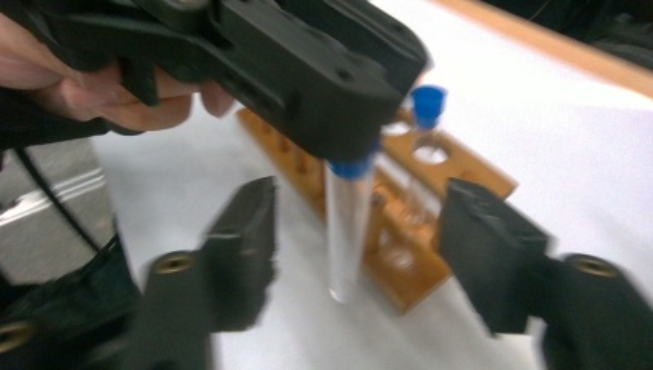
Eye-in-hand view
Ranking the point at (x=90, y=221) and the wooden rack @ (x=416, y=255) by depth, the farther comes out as the point at (x=90, y=221).
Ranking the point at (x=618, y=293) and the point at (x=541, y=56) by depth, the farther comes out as the point at (x=541, y=56).
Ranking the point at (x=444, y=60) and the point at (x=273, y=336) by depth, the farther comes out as the point at (x=444, y=60).
